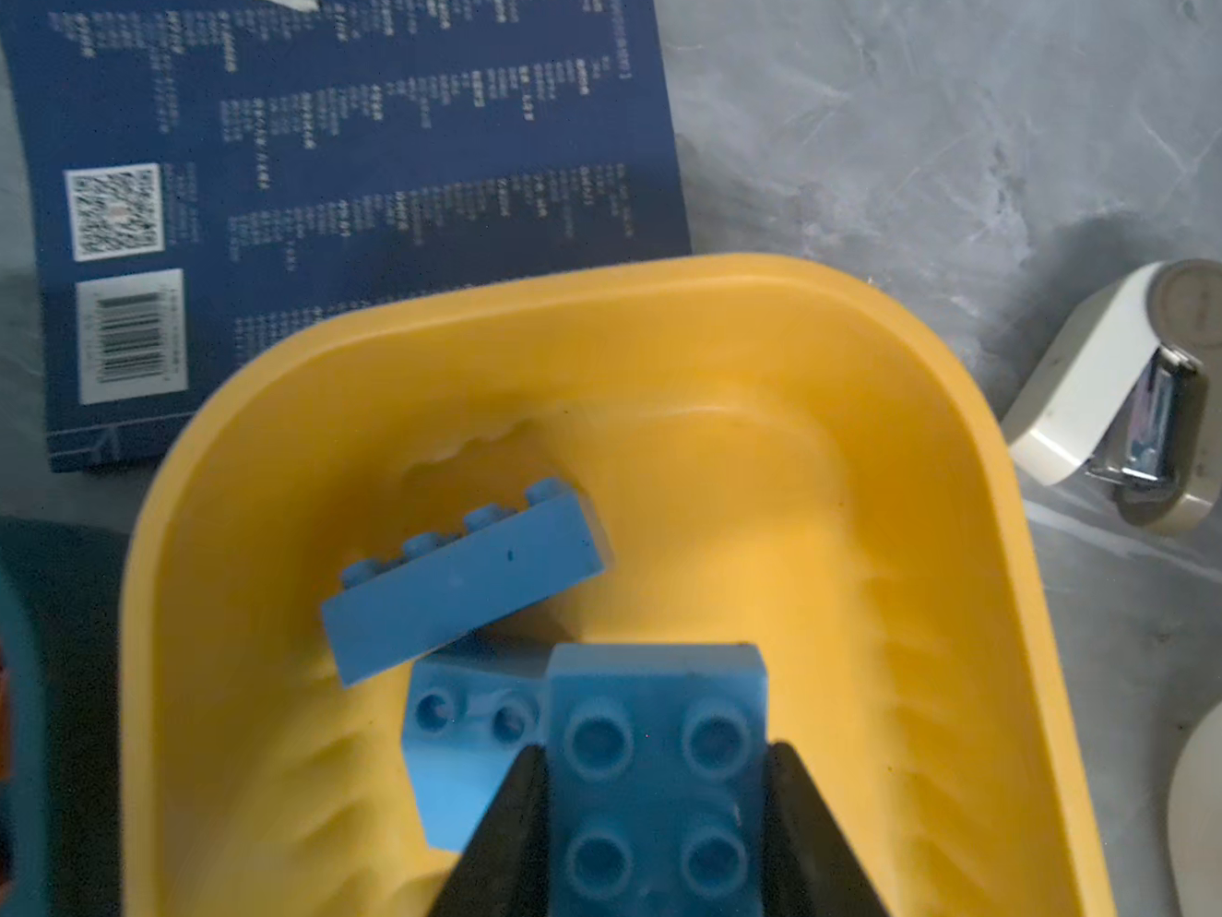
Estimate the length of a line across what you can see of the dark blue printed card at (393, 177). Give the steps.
Actual size ≈ 18.5 cm
Endpoints: (33, 225), (674, 141)
Size in the image = √((674 - 33)² + (225 - 141)²) = 646 px
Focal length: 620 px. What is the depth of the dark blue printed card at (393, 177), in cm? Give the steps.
Depth = focal length · actual size / size in the image = 620 · 18.5 / 646 = 17.8 cm
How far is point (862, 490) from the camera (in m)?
0.16
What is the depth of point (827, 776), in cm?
16.0
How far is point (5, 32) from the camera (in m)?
0.18
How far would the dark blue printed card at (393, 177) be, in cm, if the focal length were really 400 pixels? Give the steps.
Depth = focal length · actual size / size in the image = 400 · 18.5 / 646 = 11.5 cm
